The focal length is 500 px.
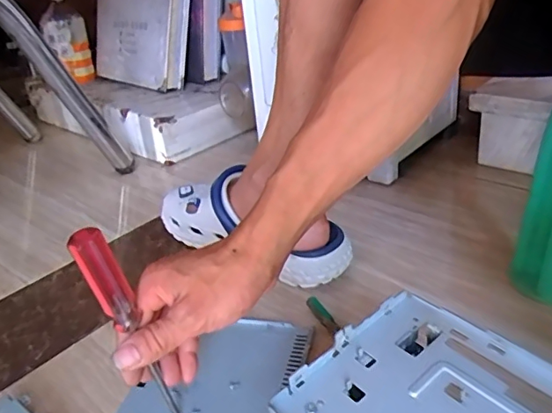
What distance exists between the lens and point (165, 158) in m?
0.935

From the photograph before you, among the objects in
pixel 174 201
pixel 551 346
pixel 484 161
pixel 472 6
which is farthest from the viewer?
pixel 484 161

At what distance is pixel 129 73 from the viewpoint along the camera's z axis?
1140 millimetres

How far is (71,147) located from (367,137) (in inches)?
35.71

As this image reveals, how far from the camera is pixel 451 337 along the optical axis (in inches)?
10.62

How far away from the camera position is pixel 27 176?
103.1 cm

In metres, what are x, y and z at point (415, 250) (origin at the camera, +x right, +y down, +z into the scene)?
(0.178, 0.056, 0.634)

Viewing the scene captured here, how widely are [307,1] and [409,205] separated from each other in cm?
43.4

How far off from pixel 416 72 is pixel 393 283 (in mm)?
305

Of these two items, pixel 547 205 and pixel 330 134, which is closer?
pixel 330 134

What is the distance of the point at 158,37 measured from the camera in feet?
3.422

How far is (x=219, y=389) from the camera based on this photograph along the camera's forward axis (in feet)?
1.531

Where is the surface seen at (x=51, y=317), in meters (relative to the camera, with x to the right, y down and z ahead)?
(-0.253, 0.124, 0.587)

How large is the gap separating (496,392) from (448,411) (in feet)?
0.085

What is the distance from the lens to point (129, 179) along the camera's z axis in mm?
913

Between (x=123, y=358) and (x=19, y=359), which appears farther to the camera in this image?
(x=19, y=359)

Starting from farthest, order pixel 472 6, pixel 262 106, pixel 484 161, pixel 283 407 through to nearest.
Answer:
pixel 262 106 > pixel 484 161 > pixel 472 6 > pixel 283 407

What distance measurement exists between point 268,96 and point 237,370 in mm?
503

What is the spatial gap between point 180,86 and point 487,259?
0.742 m

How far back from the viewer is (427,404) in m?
0.239

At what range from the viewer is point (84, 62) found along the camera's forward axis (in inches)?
46.86

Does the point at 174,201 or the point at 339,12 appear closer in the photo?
the point at 339,12

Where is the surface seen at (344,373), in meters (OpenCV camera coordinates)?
(0.035, 0.084, 0.257)
